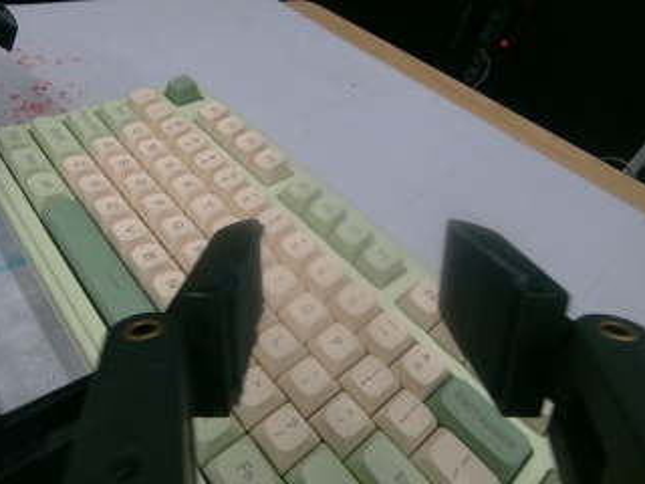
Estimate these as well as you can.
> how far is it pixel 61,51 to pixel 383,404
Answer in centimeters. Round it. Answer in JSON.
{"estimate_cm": 38}
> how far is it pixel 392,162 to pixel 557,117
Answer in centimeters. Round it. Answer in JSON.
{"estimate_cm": 153}
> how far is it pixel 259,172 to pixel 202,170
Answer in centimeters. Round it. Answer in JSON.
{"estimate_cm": 3}
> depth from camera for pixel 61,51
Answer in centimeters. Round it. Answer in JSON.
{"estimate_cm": 36}
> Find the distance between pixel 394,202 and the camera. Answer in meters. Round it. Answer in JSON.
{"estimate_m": 0.30}
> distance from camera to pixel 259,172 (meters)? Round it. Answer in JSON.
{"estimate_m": 0.24}
